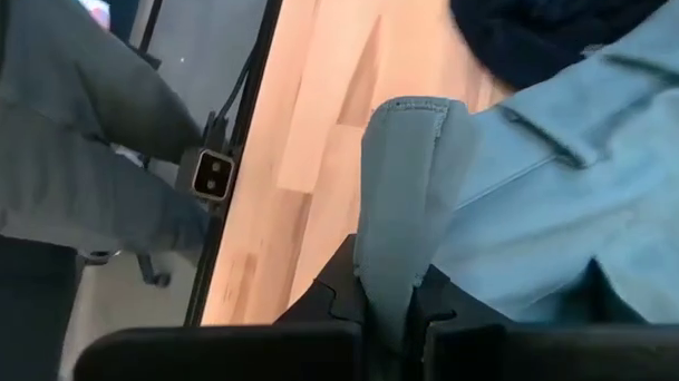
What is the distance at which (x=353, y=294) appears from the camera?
0.07 m

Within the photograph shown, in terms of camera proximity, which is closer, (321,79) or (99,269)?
(321,79)

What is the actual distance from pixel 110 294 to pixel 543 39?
6.078 feet

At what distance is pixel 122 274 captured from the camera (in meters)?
1.59

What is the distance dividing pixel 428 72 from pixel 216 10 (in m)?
1.69

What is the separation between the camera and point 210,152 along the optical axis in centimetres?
34.9

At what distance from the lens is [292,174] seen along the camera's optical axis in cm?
35.8

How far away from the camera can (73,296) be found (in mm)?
1587

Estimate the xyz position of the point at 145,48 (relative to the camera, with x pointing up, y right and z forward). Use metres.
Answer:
(0.733, -1.000, 1.848)

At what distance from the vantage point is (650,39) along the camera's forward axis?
197 mm

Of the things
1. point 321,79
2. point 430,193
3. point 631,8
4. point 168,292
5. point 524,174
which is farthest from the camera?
point 168,292

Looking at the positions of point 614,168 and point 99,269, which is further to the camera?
point 99,269

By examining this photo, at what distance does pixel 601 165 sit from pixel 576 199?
2.1 centimetres

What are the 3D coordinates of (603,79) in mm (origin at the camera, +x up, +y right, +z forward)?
(58, 138, 186)

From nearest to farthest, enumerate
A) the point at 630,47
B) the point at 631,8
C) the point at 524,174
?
the point at 524,174 < the point at 630,47 < the point at 631,8

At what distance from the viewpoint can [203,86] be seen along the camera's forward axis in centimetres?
162.6

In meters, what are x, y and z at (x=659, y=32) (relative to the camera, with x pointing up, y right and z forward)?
(0.088, 0.178, 0.198)

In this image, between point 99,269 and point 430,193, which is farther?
point 99,269

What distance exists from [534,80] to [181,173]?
31.7 centimetres

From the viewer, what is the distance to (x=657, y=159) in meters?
0.17

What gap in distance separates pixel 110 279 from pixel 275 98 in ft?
5.35

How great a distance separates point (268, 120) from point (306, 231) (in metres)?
0.13

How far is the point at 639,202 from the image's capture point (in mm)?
165
